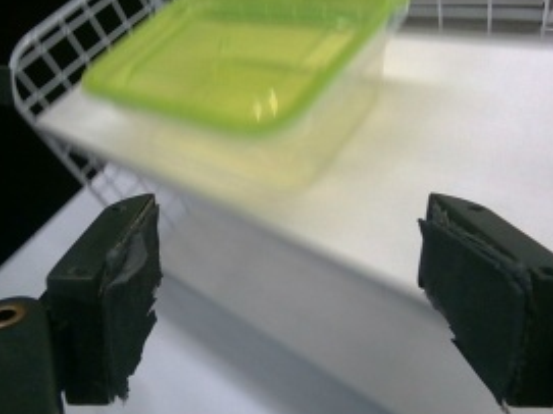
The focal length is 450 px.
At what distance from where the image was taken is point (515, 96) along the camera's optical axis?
0.680ft

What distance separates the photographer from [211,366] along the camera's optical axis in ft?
1.26

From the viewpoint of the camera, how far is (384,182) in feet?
0.64

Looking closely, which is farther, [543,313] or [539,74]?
[539,74]

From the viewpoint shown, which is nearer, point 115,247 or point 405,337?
point 115,247

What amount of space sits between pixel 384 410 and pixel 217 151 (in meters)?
0.22

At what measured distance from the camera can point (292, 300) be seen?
0.39 metres

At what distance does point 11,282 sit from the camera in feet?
1.74

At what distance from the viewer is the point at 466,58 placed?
0.758 ft

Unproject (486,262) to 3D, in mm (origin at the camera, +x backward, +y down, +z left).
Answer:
(-80, 10, -37)

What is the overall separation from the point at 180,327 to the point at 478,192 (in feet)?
1.04

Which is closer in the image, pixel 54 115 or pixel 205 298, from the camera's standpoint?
pixel 54 115

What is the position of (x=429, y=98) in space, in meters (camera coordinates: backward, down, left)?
(-0.220, -0.053, -0.074)

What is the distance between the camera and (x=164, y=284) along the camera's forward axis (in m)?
0.46

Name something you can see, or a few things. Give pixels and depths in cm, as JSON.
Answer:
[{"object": "container", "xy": [249, 52], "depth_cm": 26.1}]

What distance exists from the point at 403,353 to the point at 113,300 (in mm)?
301

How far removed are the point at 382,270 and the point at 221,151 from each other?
0.368 ft

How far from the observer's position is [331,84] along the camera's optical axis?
171mm
